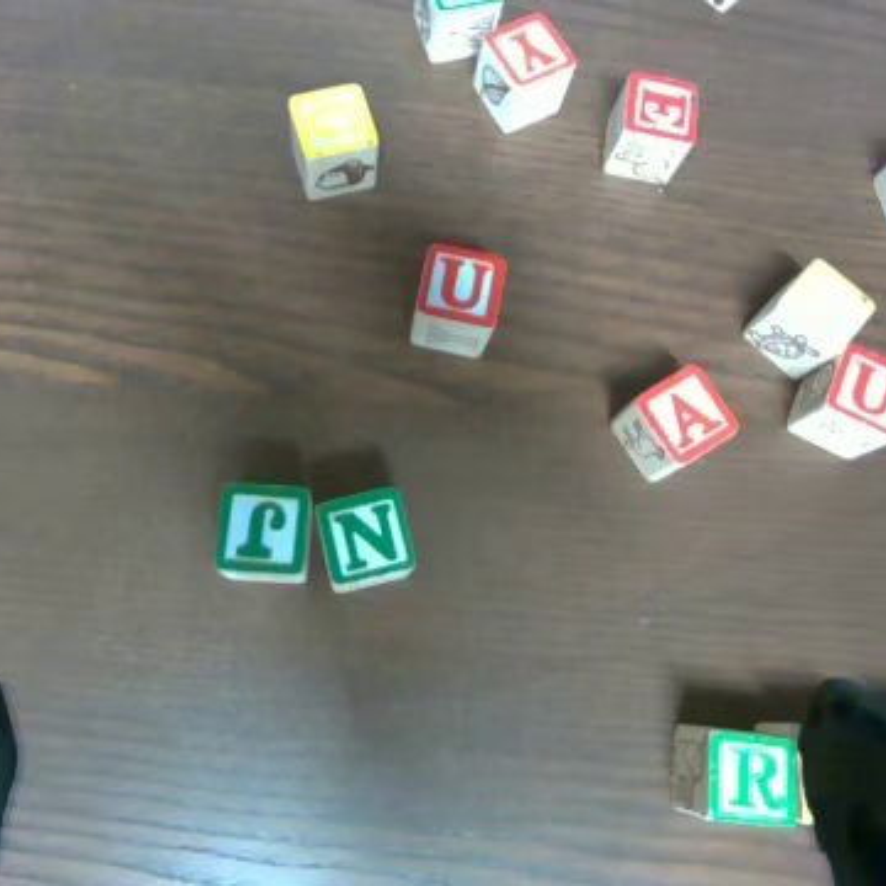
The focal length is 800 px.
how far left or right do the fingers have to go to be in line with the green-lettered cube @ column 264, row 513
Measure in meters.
0.045 to the left
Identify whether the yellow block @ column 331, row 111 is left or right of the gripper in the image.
left
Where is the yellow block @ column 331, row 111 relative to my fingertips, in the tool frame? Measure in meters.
0.026 to the left, 0.051 up, 0.268 forward
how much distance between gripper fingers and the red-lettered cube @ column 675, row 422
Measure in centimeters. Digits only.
22.5
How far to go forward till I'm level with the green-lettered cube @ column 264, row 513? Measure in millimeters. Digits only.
163
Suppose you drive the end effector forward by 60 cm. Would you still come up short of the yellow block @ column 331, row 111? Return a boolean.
false
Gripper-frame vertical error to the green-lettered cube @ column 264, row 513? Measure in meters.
0.068 down
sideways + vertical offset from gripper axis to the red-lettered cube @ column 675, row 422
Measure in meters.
0.101 to the right, 0.049 down
